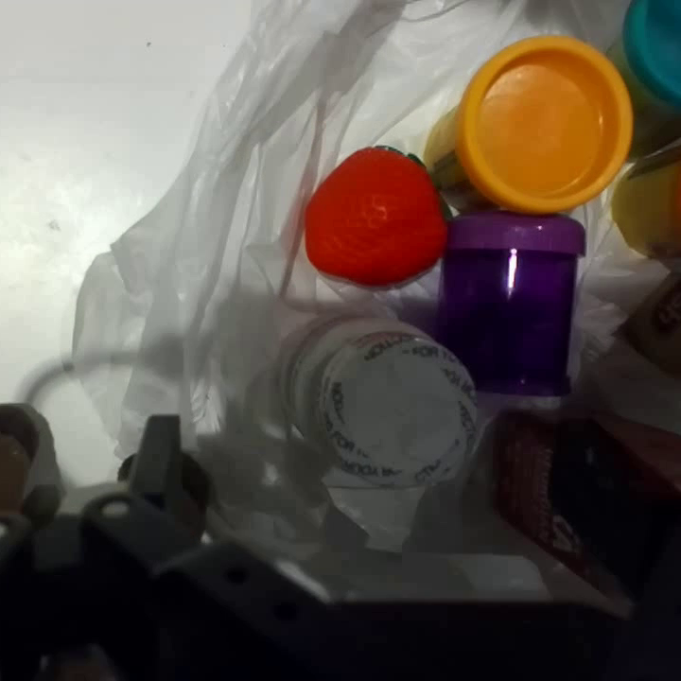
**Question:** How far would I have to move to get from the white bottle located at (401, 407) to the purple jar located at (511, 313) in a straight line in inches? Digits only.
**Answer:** 2.8

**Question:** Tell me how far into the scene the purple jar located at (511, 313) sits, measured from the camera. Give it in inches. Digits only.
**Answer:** 8.8

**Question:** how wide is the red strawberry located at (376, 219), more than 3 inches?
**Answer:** No

